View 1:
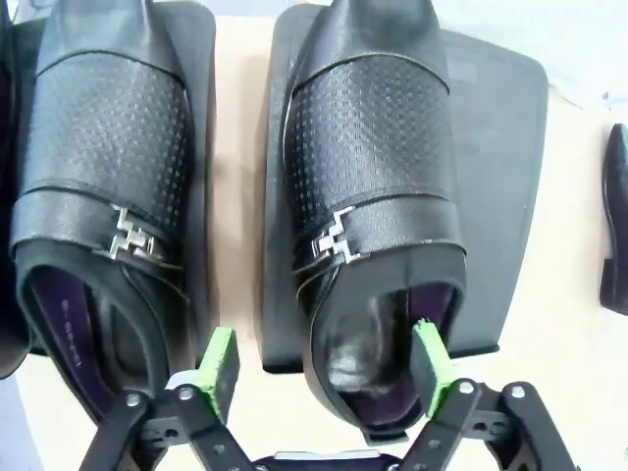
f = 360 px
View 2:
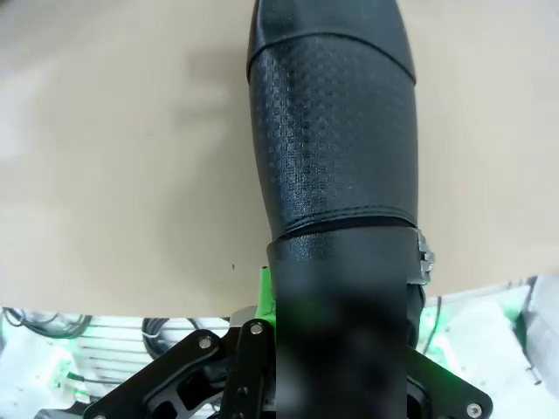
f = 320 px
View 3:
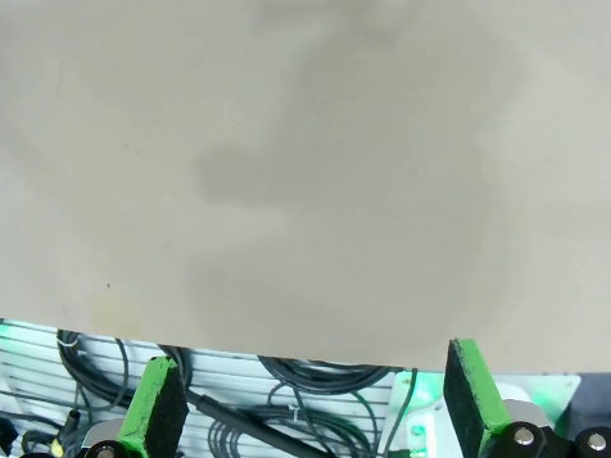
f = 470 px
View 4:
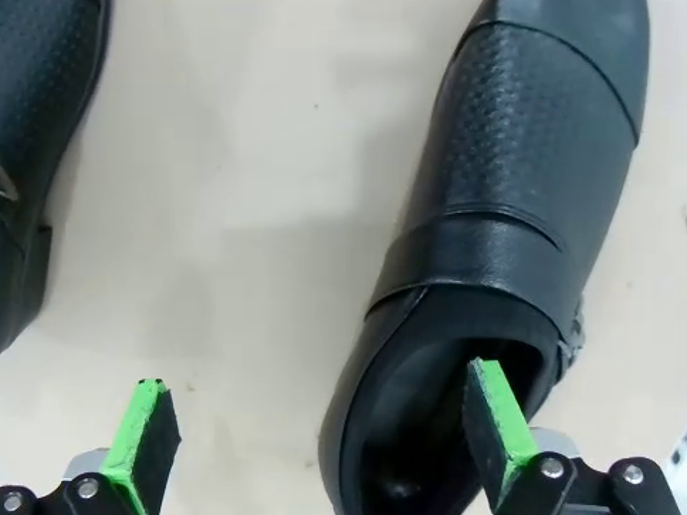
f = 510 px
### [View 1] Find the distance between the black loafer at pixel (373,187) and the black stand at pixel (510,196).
~15.6 cm

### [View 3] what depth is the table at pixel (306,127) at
~24.6 cm

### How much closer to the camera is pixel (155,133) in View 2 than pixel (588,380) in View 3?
131.7 cm

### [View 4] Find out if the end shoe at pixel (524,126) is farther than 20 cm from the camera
No

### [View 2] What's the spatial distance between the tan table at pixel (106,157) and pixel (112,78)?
~5.6 cm

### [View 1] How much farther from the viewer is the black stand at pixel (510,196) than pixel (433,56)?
~7.5 cm

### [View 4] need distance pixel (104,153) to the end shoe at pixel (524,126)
~18.9 cm

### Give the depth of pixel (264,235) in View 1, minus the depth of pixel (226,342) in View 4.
-3.5 cm

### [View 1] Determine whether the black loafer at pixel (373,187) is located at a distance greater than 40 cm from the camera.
No

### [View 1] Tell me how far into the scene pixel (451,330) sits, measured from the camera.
~16.7 cm

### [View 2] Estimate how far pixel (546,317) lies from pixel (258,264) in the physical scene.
~56.8 cm

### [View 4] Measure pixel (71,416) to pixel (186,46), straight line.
~23.3 cm

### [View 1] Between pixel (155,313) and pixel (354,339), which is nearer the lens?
Pixel (155,313)

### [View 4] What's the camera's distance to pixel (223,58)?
~21.2 cm

